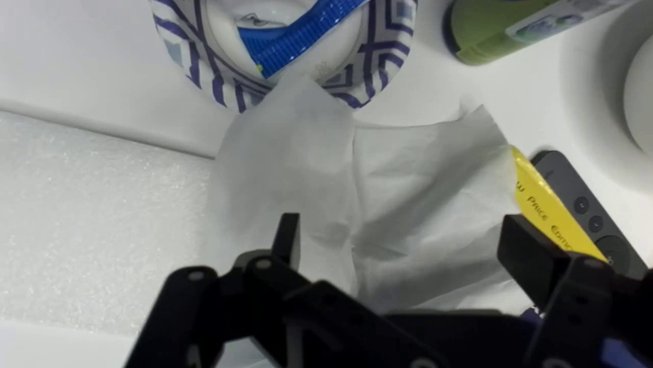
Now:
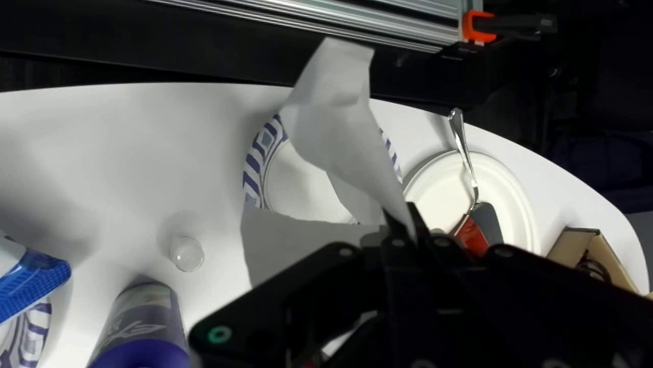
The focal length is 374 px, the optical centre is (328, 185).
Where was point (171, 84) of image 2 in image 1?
out of view
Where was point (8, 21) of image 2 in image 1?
out of view
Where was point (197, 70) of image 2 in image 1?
out of view
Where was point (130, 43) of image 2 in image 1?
out of view
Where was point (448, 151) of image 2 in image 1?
out of view
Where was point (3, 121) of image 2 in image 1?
out of view
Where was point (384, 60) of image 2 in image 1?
out of view
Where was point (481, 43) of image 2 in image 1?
out of view
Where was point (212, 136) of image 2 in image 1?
out of view
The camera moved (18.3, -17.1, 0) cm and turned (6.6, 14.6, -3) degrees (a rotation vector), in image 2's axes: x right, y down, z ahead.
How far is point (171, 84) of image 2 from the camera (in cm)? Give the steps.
In image 1: out of view, so can't triangulate
Depth by eye ≈ 31.1 cm
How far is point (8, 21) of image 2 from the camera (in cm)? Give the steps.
In image 1: out of view, so can't triangulate
Depth by eye ≈ 27.0 cm
